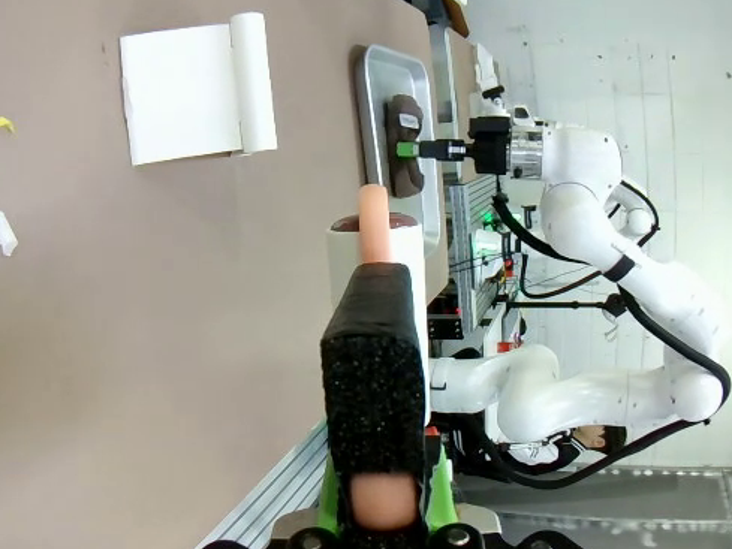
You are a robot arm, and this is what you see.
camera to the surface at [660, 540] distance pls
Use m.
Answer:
3.12 m
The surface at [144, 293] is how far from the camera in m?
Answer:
0.39 m
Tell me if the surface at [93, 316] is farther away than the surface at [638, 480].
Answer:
no
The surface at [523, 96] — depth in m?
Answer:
3.48 m
